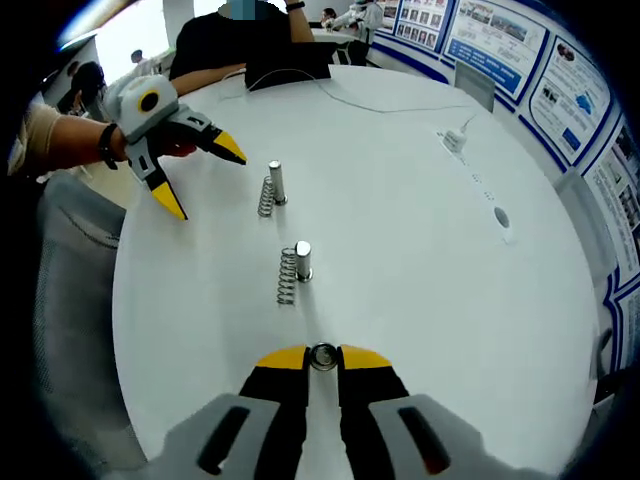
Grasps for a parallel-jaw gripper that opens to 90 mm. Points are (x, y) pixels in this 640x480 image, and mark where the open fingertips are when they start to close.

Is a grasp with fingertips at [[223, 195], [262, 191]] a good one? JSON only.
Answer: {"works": false, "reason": "misses"}

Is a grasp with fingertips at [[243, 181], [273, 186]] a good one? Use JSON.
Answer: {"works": false, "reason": "finger_hits_object"}

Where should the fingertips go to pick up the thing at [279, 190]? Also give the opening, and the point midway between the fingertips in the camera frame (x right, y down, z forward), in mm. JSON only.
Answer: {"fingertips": [[254, 185], [299, 177]], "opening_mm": 50, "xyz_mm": [-50, -69, 214]}

